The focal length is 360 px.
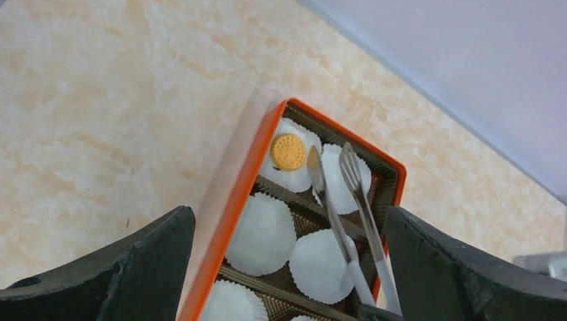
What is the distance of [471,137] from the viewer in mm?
652

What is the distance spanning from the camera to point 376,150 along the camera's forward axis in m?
0.476

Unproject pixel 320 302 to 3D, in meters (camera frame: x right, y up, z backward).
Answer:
(0.044, -0.170, -0.425)

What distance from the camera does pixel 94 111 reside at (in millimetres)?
384

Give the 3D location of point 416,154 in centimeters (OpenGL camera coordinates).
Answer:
(21.6, 1.0, -58.0)

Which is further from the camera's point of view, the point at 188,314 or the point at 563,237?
the point at 563,237

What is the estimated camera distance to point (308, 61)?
1.715 feet

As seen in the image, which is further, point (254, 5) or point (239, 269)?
point (254, 5)

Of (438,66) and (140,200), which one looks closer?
(140,200)

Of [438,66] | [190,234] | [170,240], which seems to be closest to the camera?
[170,240]

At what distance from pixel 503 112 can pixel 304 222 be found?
412 millimetres

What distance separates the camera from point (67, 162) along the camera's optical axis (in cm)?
36.3

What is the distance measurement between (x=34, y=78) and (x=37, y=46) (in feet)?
0.114

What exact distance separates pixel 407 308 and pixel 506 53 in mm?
507

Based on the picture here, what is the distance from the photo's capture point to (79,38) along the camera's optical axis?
0.393 metres

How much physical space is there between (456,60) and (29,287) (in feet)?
1.969

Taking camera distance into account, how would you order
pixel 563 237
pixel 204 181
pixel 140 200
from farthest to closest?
pixel 563 237 → pixel 204 181 → pixel 140 200

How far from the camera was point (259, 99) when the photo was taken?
1.558 ft

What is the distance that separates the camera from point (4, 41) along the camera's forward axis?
361 millimetres

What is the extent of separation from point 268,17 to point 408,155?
0.300 metres

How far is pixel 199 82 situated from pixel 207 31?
0.238 feet

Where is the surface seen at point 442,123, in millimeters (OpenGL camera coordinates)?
(279, 65, -624)

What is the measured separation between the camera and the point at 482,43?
1.648 ft
